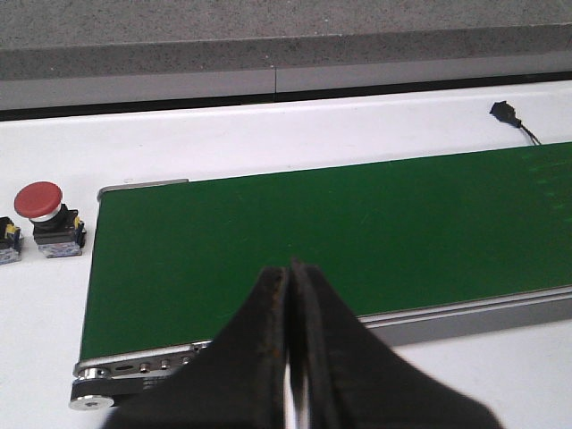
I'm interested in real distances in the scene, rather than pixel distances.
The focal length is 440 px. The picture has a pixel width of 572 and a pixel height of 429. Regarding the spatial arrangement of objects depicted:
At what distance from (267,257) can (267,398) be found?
290mm

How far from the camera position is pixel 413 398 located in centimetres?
6.2

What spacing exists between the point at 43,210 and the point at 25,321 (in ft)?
0.329

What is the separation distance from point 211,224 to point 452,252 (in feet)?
0.659

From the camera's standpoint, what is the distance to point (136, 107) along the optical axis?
0.562 m

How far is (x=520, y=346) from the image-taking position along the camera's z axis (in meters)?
0.380

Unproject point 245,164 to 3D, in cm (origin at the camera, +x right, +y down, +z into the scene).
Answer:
(-4.8, -3.5, 50.7)

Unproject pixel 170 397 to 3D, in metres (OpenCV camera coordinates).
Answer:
(-0.016, 0.028, 0.061)

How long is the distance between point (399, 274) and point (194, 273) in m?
0.160

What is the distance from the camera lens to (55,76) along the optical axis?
509mm

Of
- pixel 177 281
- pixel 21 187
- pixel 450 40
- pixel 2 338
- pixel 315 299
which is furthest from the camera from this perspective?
pixel 450 40

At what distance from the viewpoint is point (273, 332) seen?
84 millimetres

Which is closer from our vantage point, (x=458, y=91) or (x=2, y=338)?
(x=2, y=338)

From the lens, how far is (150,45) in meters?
0.488

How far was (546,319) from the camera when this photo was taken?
0.384m

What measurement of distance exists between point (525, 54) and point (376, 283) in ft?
1.395

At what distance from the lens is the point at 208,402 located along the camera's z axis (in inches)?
2.37

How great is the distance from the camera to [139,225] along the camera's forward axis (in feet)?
1.212

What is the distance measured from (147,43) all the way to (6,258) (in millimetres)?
262

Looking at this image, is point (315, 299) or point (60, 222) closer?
point (315, 299)

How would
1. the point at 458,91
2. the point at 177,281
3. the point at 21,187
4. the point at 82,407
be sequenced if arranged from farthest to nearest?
1. the point at 458,91
2. the point at 21,187
3. the point at 177,281
4. the point at 82,407

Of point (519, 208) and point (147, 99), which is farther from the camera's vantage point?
point (147, 99)

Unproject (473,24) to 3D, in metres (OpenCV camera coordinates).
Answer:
(0.223, -0.203, 0.528)
